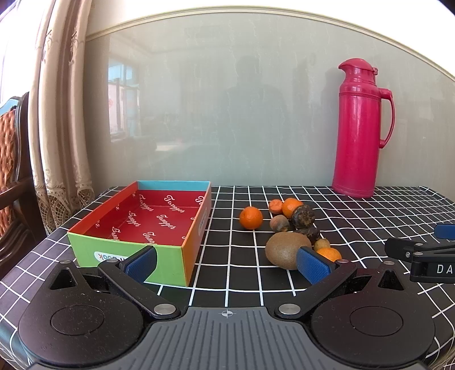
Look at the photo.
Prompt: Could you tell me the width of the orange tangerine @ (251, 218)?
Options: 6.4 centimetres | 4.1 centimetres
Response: 4.1 centimetres

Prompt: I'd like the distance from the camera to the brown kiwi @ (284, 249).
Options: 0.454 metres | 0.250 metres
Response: 0.250 metres

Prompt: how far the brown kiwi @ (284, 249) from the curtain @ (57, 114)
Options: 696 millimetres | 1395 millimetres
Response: 696 millimetres

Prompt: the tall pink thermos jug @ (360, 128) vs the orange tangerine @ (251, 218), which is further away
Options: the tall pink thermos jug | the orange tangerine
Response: the tall pink thermos jug

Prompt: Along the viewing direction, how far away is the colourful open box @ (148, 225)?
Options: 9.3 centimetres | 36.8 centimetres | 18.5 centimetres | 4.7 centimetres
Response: 36.8 centimetres

